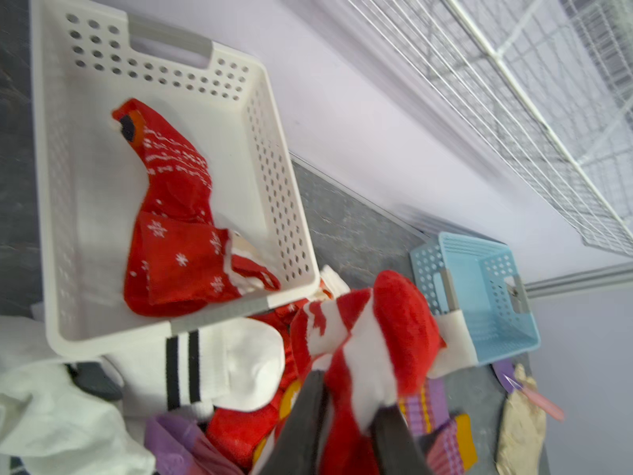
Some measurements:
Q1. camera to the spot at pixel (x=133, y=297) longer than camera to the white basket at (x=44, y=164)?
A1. yes

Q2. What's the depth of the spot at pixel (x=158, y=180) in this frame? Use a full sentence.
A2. Seen from the camera, the spot at pixel (x=158, y=180) lies at a depth of 28.4 centimetres.

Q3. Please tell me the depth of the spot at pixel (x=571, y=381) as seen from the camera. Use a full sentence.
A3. The camera sees the spot at pixel (x=571, y=381) at a depth of 60.2 centimetres.

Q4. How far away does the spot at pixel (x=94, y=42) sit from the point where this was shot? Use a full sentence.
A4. The distance from the camera to the spot at pixel (x=94, y=42) is 28.8 centimetres.

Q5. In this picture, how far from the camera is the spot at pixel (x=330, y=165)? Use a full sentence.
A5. The distance between the lens and the spot at pixel (x=330, y=165) is 48.1 centimetres.

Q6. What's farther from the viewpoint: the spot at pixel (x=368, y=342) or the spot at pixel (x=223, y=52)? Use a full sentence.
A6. Of the spot at pixel (x=368, y=342) and the spot at pixel (x=223, y=52), the camera is farther from the spot at pixel (x=223, y=52).

